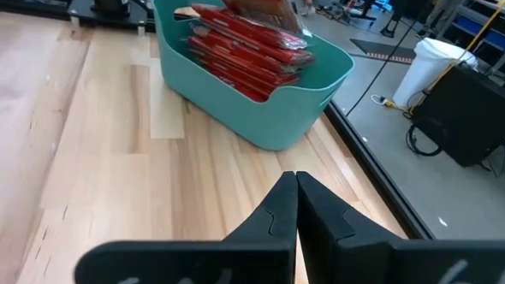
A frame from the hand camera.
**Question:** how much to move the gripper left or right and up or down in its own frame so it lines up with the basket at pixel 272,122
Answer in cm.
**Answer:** 1.0 cm to the left, 5.3 cm down

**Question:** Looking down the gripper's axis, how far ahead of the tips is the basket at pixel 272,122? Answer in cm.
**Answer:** 23.5 cm

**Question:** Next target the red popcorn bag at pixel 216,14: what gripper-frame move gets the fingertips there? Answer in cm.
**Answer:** 9.1 cm to the left, 7.7 cm up, 33.6 cm forward

